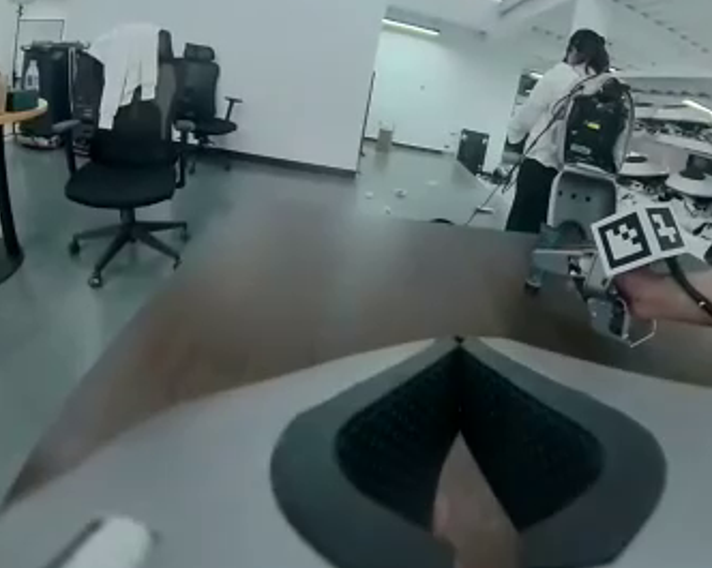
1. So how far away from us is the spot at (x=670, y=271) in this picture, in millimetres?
248 mm.
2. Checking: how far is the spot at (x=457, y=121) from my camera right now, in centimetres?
506.0 cm.
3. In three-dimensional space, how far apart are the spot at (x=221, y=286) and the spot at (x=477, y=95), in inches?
233.3 in.
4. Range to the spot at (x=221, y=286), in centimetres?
38.5 cm.
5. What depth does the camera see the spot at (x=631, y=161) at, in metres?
1.561 m.
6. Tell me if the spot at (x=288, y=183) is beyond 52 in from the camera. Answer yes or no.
Yes.
